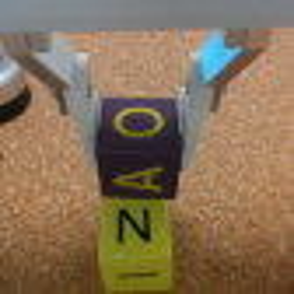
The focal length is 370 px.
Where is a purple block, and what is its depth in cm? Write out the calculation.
Location: (138, 148)
Edges: (96, 148), (180, 148)
Size in pixels = 180 - 96 = 84 px
Real size ≈ 4.0 cm
Distance = focal length · real size / size in pixels = 370 · 4.0 / 84 = 17.6 cm
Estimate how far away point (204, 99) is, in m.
0.161
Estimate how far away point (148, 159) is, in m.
0.179
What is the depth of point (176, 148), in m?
0.176
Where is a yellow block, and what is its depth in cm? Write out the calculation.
Location: (134, 236)
Edges: (99, 245), (169, 245)
Size in pixels = 169 - 99 = 70 px
Real size ≈ 3.3 cm
Distance = focal length · real size / size in pixels = 370 · 3.3 / 70 = 17.4 cm
